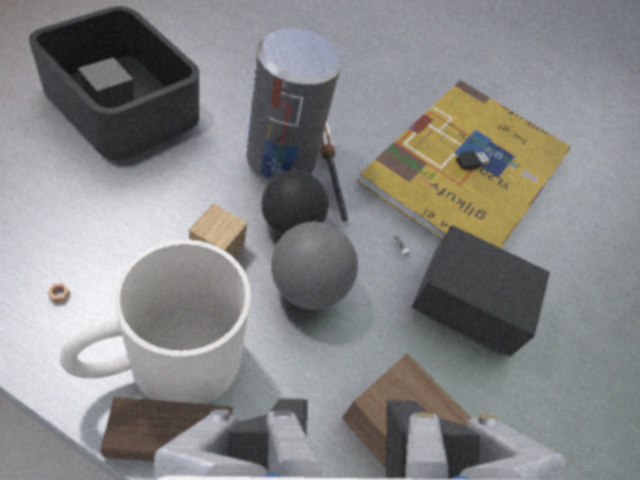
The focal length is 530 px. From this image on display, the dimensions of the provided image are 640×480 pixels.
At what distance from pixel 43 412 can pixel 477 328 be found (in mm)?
318

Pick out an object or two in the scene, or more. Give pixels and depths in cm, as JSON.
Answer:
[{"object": "block", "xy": [148, 425], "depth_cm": 33.0}, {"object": "nut", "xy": [58, 288], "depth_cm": 38.9}, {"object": "mug", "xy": [172, 316], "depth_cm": 39.2}, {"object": "ball", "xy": [314, 265], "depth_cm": 37.3}, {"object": "can", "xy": [290, 101], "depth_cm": 40.9}, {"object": "box", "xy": [483, 291], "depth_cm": 41.3}]

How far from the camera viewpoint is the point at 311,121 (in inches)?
16.94

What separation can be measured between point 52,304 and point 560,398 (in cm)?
39.3

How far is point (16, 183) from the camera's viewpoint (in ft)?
1.44

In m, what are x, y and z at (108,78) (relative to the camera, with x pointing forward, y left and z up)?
(0.478, 0.188, 0.144)

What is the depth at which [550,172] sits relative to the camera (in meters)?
0.55

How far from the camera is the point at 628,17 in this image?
0.81 m

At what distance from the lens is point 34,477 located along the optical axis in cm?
98.7

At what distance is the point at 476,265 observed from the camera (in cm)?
42.6

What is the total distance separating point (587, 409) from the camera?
0.42 meters

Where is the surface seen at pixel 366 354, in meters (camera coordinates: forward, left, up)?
(0.408, -0.036, -0.088)

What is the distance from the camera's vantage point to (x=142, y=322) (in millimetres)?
370
